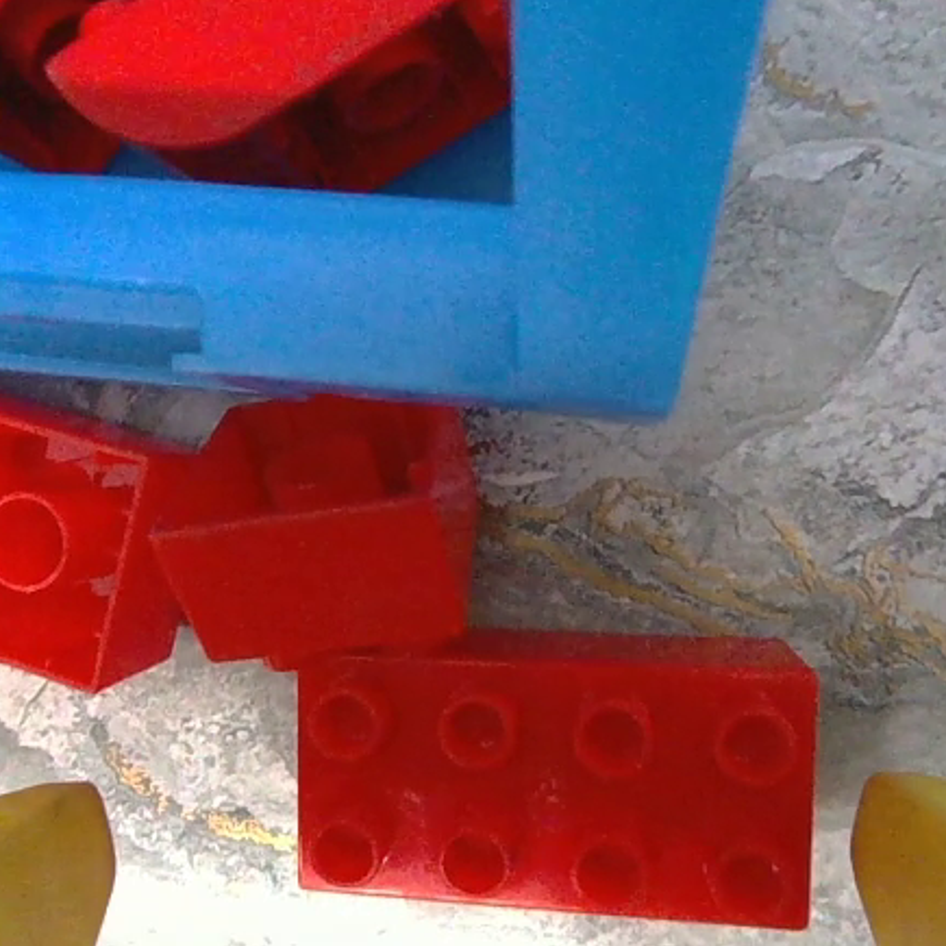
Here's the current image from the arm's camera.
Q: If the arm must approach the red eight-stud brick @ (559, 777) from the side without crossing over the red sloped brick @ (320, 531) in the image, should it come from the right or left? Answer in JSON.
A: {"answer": "right"}
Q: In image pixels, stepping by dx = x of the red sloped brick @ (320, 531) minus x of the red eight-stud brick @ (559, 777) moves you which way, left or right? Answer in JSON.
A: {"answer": "left"}
